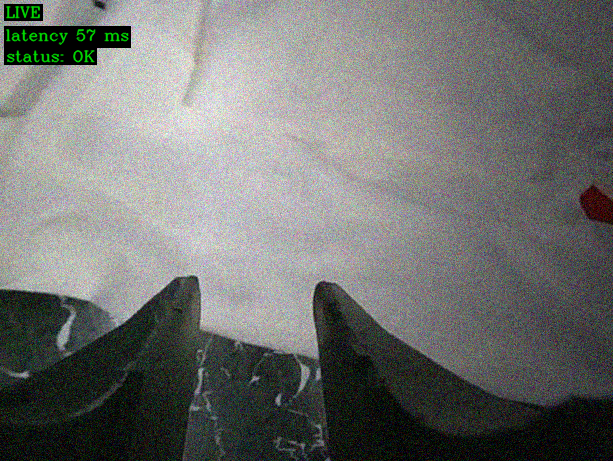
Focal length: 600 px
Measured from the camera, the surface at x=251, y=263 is 9.2 inches away.
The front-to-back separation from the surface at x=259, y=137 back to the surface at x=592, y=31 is 2.9 inches.
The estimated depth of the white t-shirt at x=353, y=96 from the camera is 9.4 inches.
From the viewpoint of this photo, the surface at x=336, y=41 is 9.1 inches away.
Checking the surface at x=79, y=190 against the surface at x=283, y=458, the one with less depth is the surface at x=79, y=190.
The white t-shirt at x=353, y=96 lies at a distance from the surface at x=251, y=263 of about 3.1 inches.
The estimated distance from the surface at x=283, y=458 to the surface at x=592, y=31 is 10.0 inches.
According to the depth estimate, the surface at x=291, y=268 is 9.5 inches from the camera.
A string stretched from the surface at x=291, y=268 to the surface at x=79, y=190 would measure 3.5 inches.
